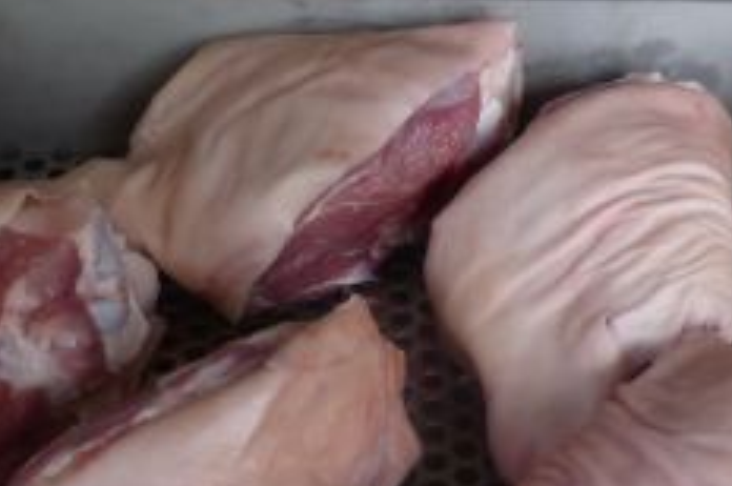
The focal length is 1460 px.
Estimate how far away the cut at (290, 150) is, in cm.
71.8
